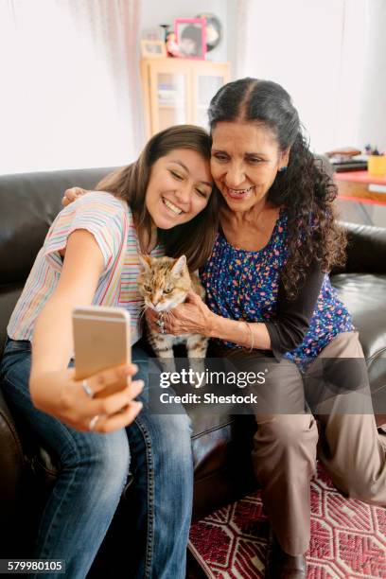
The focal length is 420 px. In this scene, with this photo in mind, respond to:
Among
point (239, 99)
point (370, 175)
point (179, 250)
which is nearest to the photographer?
point (239, 99)

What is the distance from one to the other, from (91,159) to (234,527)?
10.4 feet

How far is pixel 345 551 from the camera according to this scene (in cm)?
119

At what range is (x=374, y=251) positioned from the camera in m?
1.88

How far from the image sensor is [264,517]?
131cm

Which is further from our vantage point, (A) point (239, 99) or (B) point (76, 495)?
(A) point (239, 99)

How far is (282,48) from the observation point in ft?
11.7

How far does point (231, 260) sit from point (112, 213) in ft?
1.31

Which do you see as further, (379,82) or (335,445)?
(379,82)

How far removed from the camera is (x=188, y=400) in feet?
3.70

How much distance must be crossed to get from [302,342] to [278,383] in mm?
164

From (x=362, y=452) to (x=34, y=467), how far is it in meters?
0.80

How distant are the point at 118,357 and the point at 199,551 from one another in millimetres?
965

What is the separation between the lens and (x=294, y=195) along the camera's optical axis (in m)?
1.15

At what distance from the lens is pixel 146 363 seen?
1.17 m

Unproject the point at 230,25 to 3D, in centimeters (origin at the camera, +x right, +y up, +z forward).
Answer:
(36, 254, 404)

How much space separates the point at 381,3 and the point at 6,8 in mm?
2678

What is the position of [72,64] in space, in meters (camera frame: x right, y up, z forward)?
(-0.96, 1.78, 3.34)

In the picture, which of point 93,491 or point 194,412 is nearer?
point 93,491

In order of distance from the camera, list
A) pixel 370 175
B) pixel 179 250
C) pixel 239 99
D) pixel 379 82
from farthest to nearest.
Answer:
pixel 379 82
pixel 370 175
pixel 179 250
pixel 239 99

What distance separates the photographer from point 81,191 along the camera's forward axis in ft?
4.20

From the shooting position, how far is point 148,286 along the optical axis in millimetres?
1138

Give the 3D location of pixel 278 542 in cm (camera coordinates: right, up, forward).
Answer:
(22, -65, 108)
